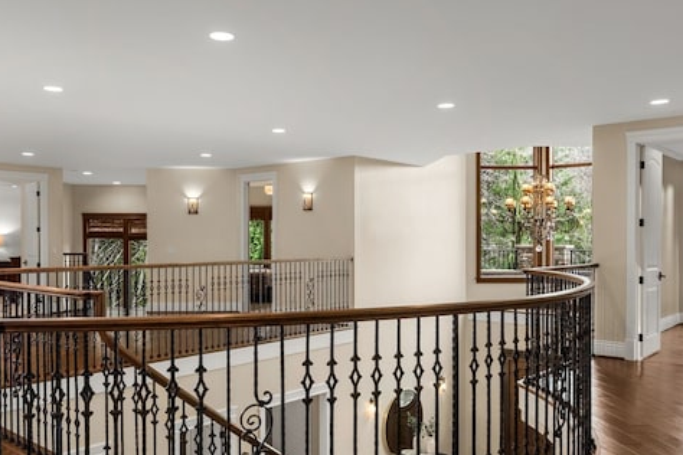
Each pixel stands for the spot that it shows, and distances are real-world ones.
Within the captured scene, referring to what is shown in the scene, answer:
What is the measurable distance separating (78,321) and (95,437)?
14.6 ft

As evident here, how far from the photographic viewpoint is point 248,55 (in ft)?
14.7

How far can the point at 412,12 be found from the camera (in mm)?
3689

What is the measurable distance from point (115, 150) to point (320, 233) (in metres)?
3.70

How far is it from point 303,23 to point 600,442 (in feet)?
11.8

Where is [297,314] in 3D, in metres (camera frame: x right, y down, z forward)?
(-0.19, 0.38, 2.53)

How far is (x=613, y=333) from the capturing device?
23.9ft

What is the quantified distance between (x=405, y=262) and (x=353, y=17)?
24.8 feet

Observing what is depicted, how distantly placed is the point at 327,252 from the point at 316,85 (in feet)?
17.3

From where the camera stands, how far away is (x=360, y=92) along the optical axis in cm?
567

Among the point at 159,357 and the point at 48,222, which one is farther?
the point at 48,222

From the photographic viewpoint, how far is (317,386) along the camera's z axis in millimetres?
9372

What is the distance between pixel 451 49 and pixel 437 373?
2.63 m

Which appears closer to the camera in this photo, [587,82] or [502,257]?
[587,82]

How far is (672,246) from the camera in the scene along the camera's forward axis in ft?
32.2

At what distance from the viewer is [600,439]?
166 inches

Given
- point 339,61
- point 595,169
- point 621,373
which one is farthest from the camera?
point 595,169

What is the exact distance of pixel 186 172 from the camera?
38.6 ft

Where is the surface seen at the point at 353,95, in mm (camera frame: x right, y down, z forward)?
(119, -1303, 5789)

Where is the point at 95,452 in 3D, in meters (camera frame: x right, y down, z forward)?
(-2.70, 2.48, 6.23)

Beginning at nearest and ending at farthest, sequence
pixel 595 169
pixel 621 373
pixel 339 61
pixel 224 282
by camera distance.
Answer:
1. pixel 339 61
2. pixel 621 373
3. pixel 595 169
4. pixel 224 282

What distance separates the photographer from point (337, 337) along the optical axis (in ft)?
31.5

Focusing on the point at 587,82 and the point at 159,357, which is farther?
the point at 159,357
